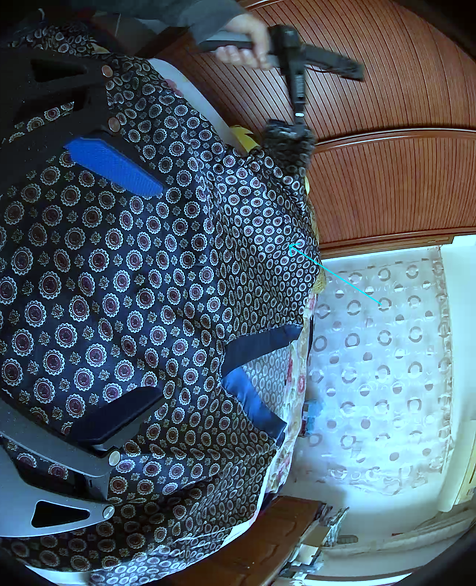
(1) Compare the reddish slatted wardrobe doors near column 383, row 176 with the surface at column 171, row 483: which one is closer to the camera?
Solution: the surface at column 171, row 483
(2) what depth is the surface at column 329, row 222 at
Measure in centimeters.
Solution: 117.0 cm
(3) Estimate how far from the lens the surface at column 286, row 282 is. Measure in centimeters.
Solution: 45.5 cm
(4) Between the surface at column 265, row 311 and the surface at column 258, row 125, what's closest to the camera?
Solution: the surface at column 265, row 311
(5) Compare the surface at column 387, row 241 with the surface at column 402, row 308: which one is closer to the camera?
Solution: the surface at column 387, row 241
